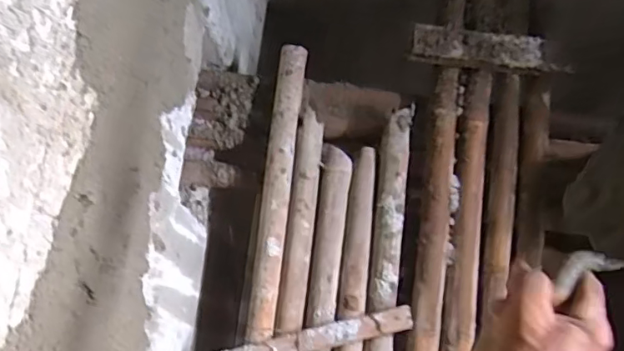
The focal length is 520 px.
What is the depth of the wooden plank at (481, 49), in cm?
100.0
